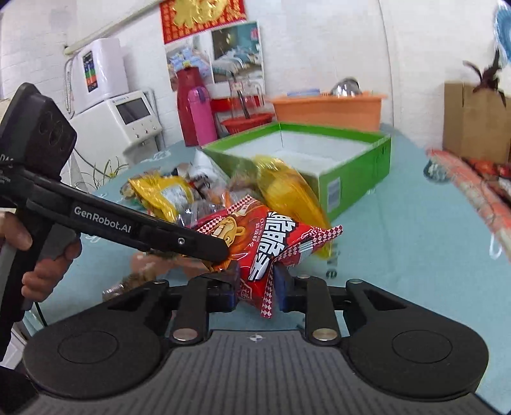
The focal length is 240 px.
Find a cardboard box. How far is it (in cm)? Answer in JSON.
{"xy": [348, 169], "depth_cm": 27.0}
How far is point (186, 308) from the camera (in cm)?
6.8
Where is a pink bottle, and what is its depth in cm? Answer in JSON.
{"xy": [199, 102], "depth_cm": 65.8}
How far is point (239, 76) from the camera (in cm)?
75.6
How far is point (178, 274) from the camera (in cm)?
24.2
